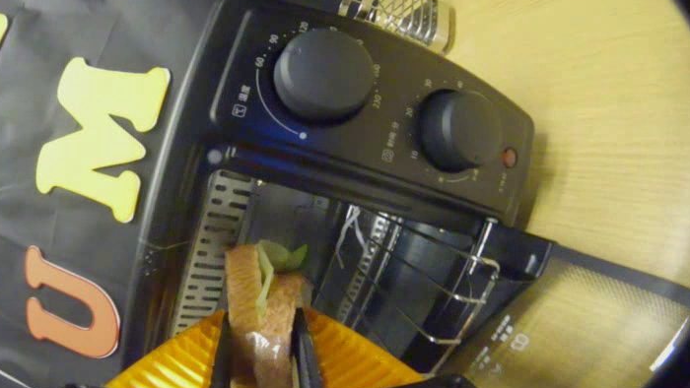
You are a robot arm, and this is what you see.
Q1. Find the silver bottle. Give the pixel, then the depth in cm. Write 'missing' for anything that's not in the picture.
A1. missing

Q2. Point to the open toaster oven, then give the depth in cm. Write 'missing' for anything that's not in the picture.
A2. (353, 122), 11.1 centimetres

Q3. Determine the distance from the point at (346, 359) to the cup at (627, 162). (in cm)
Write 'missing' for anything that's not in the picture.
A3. missing

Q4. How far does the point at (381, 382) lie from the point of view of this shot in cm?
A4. approx. 8.1 centimetres

